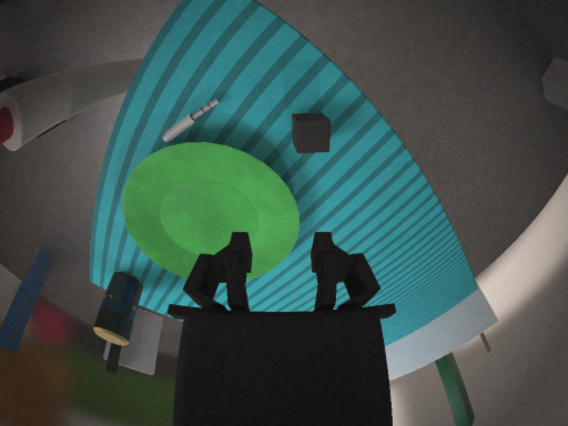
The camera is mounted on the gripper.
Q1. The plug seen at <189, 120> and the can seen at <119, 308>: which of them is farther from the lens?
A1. can

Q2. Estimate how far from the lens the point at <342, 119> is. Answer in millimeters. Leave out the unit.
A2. 203

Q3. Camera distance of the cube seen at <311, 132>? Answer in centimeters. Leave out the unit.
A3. 18.0

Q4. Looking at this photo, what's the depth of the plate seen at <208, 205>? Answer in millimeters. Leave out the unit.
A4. 247

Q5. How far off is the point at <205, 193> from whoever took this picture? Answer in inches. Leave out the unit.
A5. 9.3

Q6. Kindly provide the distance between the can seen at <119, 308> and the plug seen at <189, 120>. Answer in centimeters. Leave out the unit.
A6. 30.8

